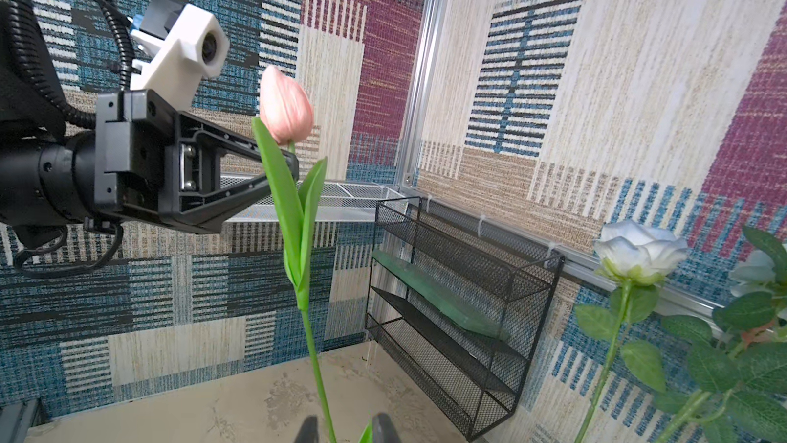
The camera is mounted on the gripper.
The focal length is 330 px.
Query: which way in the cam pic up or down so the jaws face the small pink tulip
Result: Up
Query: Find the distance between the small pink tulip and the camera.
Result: ~0.205 metres
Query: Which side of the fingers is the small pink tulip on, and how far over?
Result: 0.040 metres left
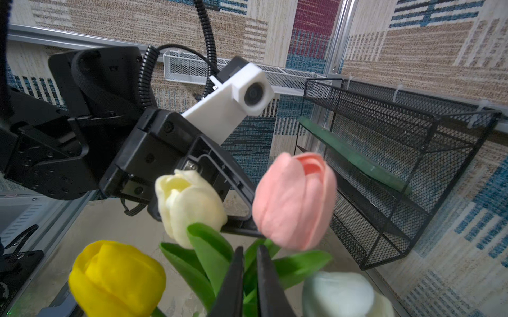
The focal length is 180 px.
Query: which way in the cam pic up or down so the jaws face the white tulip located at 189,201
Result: Up
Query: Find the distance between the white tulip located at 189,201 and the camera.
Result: ~0.096 metres
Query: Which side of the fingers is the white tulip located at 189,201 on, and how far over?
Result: 0.034 metres left
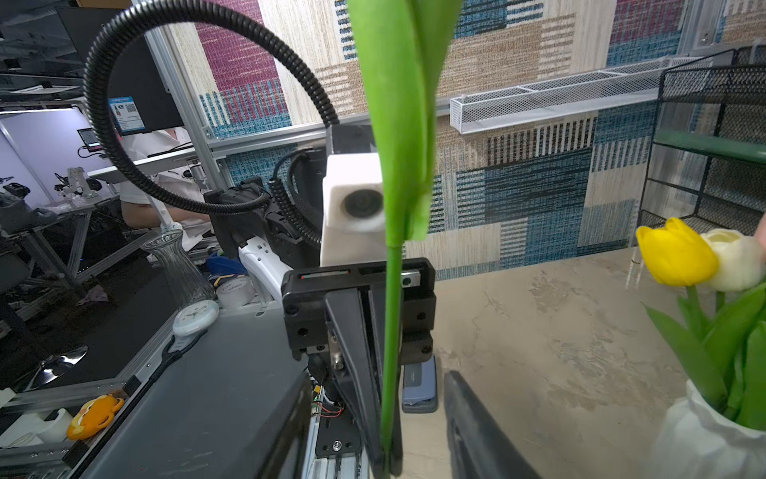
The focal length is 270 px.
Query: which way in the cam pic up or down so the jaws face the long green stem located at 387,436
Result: Down
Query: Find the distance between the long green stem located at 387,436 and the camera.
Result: ~0.119 metres
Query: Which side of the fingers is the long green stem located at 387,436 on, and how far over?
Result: 0.003 metres right
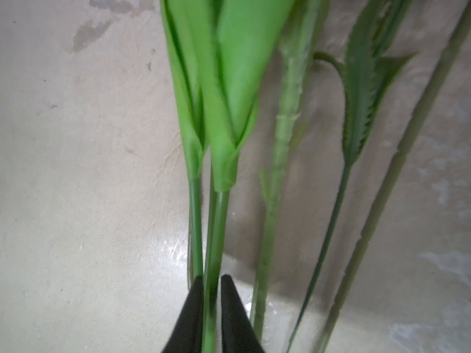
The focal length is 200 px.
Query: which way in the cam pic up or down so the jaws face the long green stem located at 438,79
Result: Up
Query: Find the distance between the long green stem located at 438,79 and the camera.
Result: ~0.085 metres
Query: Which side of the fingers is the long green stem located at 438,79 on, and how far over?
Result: 0.095 metres right
